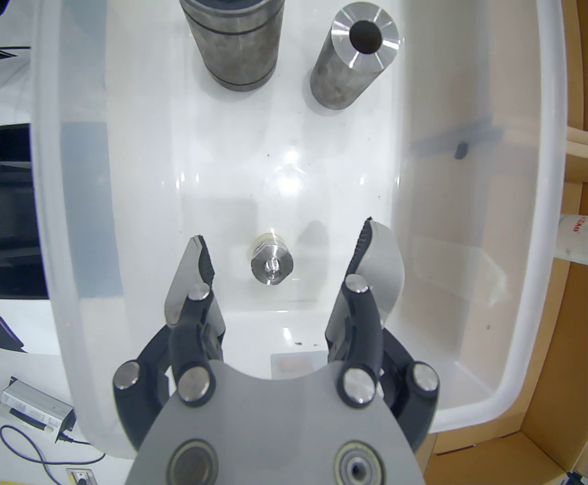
depth of the surface at [170, 172] (metres)	0.156
depth of the surface at [84, 355] (metres)	0.074
depth of the surface at [46, 266] (metres)	0.066
depth of the surface at [416, 366] (metres)	0.068
depth of the surface at [251, 109] (metres)	0.156
depth of the surface at [357, 198] (metres)	0.174
range to the surface at [353, 101] (metres)	0.155
measured distance the surface at [353, 101] to the surface at [357, 198] (metres)	0.070
